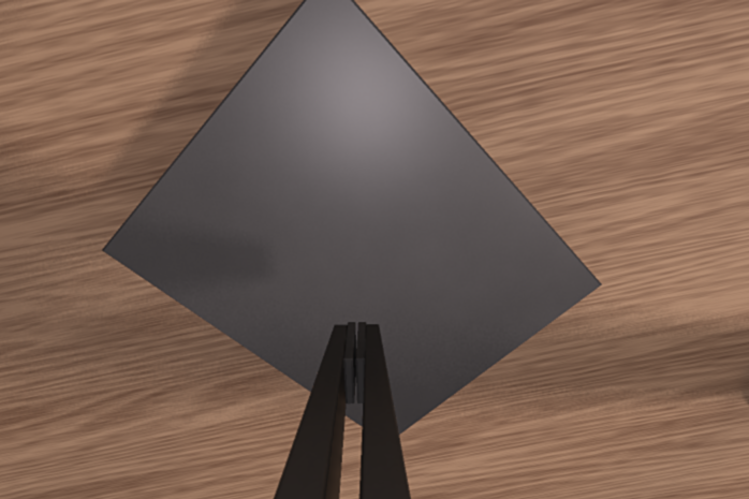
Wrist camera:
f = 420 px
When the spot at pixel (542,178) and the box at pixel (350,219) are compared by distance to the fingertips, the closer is the box at pixel (350,219).
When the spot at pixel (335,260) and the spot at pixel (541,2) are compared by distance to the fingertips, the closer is the spot at pixel (335,260).
